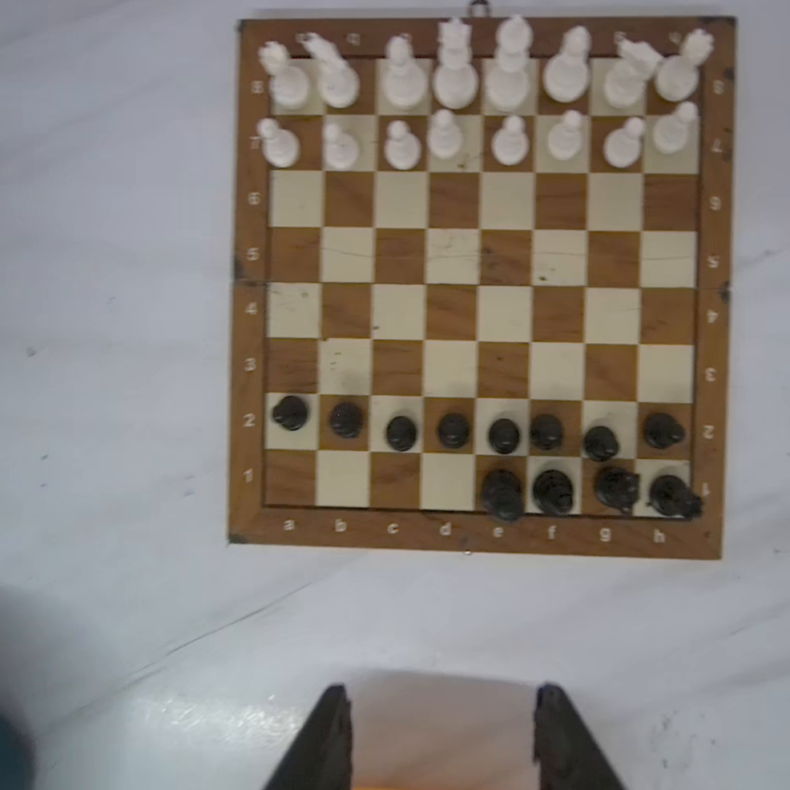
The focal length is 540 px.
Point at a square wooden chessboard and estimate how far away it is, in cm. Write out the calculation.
Pixel: (471, 534)
Edge pixels: (232, 271), (731, 283)
Size in pixels = sqrt((731 - 232)^2 + (283 - 271)^2) = 499 px
True size ≈ 23.9 cm
Depth = focal length * true size / size in pixels = 540 * 23.9 / 499 = 25.9 cm
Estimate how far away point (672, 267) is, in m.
0.25
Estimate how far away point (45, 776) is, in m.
0.29
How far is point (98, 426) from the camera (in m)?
0.28
